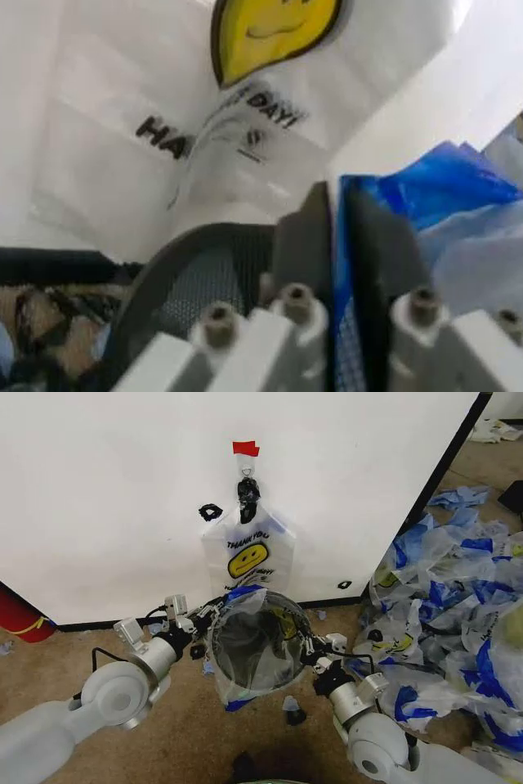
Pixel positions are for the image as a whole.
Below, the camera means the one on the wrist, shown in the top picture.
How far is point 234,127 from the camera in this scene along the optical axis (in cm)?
39.0

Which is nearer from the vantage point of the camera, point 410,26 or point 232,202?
point 410,26

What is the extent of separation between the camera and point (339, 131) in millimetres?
415

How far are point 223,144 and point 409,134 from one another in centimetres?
28.5

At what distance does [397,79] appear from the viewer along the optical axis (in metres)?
0.359

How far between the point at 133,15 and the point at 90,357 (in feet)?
1.150

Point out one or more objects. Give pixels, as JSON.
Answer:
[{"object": "blue handle", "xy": [425, 187]}]

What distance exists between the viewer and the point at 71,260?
1.581ft

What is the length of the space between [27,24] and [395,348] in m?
0.300

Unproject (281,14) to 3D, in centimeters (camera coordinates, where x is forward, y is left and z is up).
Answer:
(28.2, -1.6, 9.8)

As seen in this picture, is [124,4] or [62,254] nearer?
[124,4]

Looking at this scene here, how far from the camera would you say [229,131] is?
0.391 meters

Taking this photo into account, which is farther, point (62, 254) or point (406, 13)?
point (62, 254)

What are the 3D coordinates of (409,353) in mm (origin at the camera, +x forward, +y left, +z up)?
(83, -34, -27)

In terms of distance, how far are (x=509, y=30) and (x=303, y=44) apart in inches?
11.37

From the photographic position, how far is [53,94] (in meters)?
0.274

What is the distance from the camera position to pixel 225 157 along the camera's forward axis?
41.4 cm

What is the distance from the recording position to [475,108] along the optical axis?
541 mm
